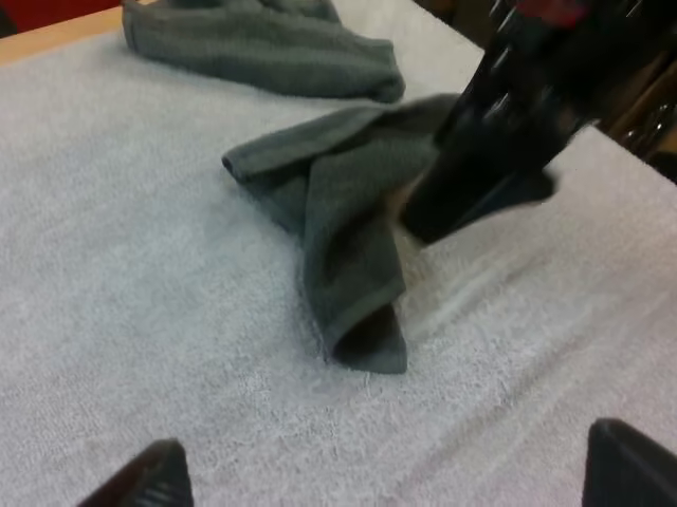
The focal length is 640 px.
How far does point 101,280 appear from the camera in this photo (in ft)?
1.363

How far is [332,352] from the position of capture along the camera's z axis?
0.414 m

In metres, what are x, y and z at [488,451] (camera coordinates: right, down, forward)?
(0.083, 0.114, 0.395)

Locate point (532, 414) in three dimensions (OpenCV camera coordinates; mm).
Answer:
(116, 97, 417)

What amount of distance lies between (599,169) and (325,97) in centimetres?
25.4

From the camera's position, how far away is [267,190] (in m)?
0.486

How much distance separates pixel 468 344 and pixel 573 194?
199 millimetres

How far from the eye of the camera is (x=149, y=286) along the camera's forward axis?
16.51 inches

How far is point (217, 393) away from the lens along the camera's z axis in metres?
0.383

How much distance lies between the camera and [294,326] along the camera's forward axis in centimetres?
42.2

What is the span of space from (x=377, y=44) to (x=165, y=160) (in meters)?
0.243

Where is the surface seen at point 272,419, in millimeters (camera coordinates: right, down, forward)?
(-47, 91, 380)

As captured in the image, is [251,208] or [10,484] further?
[251,208]

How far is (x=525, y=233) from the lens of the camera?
1.695ft

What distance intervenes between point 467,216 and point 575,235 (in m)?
0.222

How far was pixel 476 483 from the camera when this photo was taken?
0.382m

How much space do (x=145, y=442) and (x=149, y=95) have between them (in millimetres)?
294

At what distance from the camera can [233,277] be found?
0.437 metres

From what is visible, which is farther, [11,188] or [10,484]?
[11,188]

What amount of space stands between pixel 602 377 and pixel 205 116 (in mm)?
361
